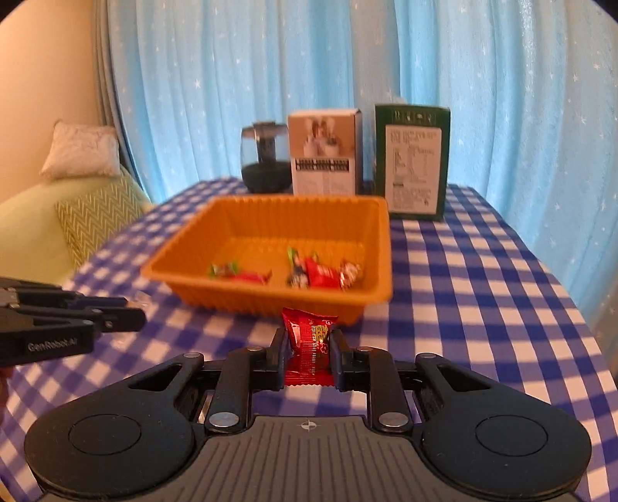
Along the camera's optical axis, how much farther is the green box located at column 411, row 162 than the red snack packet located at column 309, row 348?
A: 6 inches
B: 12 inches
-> B
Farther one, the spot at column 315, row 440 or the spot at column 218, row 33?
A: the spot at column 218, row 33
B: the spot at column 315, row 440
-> A
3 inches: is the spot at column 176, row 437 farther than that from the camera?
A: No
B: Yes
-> A
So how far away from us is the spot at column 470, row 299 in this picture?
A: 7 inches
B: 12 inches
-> B
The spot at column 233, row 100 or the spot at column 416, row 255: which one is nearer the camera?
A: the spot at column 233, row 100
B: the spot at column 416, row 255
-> B
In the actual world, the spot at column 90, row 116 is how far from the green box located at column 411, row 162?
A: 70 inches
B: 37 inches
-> A
